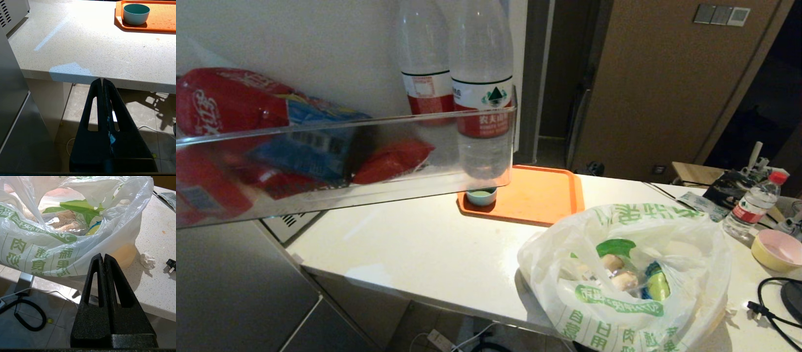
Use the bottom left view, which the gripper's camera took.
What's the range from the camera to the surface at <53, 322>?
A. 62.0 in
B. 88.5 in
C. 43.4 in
C.

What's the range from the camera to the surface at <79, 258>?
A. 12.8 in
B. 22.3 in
A.

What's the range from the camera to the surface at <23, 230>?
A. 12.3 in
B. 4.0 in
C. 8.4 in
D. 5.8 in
A.

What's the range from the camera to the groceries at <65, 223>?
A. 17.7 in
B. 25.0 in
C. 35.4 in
A.

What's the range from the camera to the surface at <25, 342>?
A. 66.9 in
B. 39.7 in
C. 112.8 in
B.

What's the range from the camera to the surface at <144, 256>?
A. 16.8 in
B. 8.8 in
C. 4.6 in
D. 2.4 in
A.

